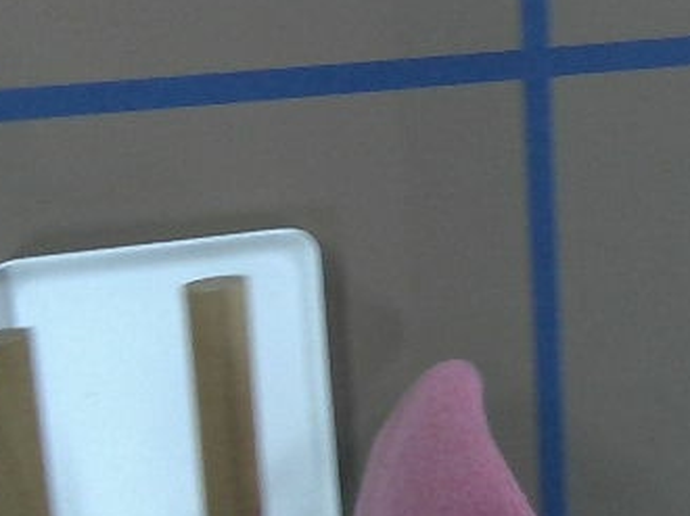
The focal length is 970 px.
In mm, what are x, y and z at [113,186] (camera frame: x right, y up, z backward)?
(-73, 23, -318)

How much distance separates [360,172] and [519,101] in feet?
0.193

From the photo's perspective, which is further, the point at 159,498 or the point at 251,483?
the point at 159,498

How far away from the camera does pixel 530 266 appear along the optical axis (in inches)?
13.04

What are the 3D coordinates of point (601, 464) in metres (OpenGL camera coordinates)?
(0.092, -0.074, -0.344)

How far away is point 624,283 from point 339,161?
0.355 ft

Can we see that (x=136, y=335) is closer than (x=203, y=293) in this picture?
No

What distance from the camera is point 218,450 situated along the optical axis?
219 millimetres

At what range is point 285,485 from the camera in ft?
1.105

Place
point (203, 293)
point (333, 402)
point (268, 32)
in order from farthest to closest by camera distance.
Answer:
point (333, 402)
point (268, 32)
point (203, 293)

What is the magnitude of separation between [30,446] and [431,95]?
0.592ft

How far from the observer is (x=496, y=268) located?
13.01 inches

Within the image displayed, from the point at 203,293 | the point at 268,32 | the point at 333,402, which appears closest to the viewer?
the point at 203,293

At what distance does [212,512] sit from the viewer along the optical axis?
221mm

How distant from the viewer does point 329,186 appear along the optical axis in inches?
12.70

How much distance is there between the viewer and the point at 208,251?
32.2 centimetres

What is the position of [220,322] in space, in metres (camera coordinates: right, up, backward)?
(-0.027, -0.014, -0.215)

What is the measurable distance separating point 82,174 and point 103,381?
6.8 centimetres

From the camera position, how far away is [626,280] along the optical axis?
33.4cm

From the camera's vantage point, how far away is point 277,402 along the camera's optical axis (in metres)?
0.332

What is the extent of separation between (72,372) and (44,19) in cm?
11.2

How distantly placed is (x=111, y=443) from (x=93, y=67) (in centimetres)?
12.2
